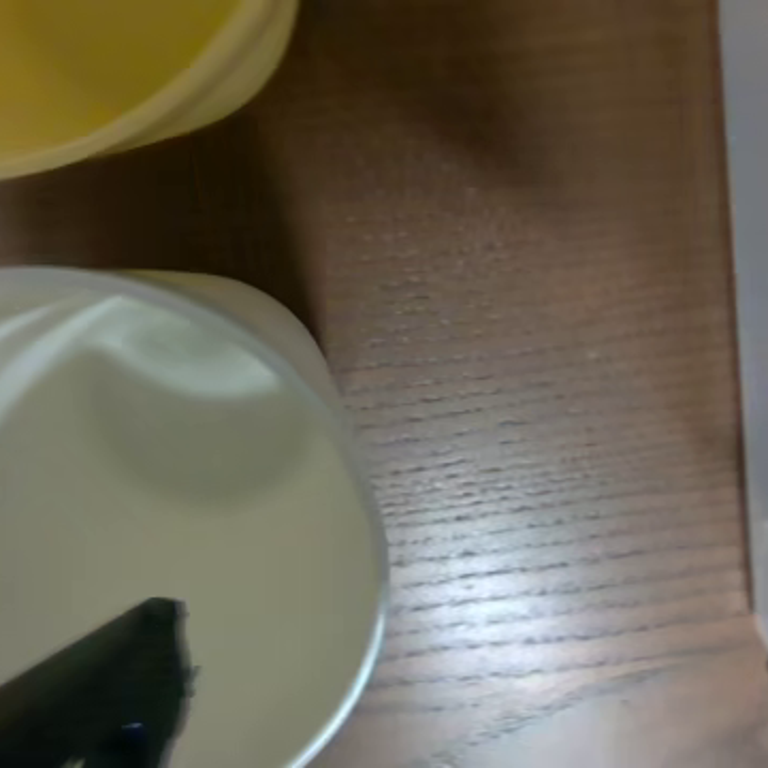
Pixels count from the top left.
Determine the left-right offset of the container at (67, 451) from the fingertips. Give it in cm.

8.9 centimeters to the left.

